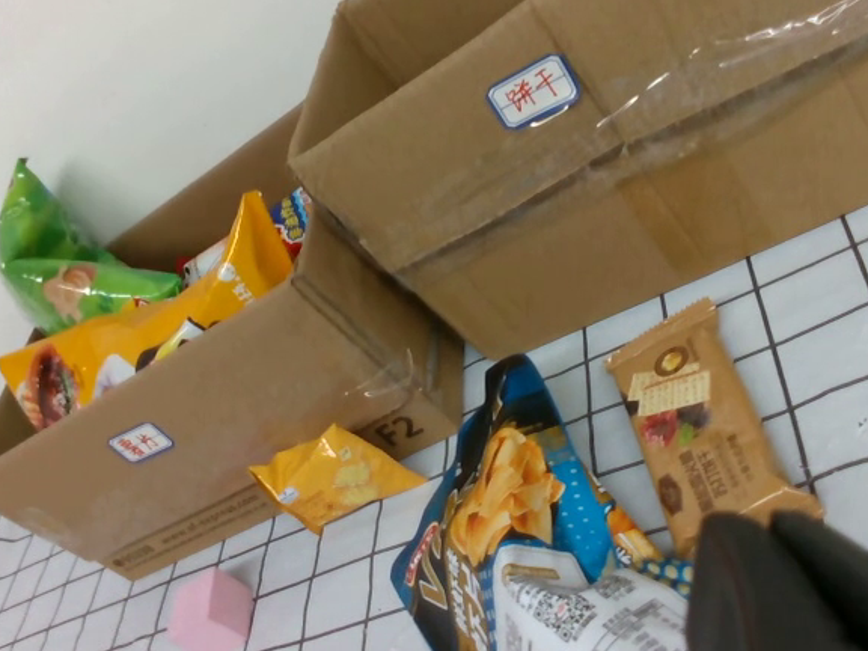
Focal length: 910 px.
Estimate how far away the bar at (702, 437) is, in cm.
39.6
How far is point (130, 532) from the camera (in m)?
0.634
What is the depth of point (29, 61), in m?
0.666
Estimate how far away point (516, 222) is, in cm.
46.6
